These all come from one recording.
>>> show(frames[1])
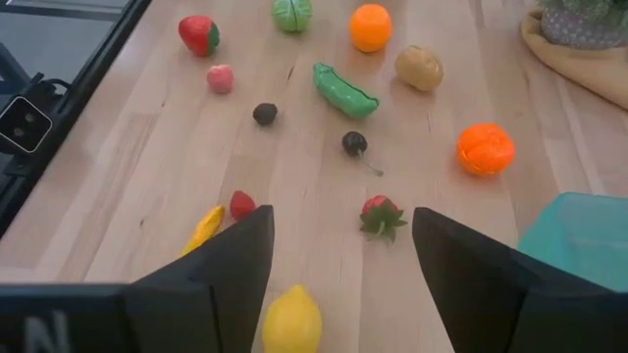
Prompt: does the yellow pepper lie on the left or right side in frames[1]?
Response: left

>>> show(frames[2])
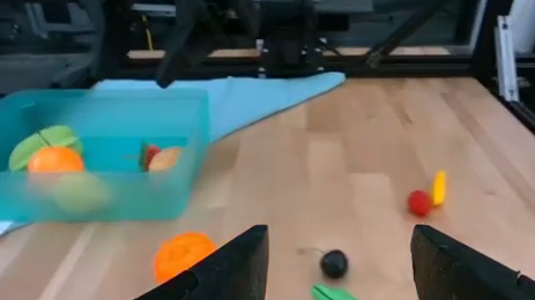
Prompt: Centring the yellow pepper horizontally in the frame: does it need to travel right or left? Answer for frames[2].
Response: left

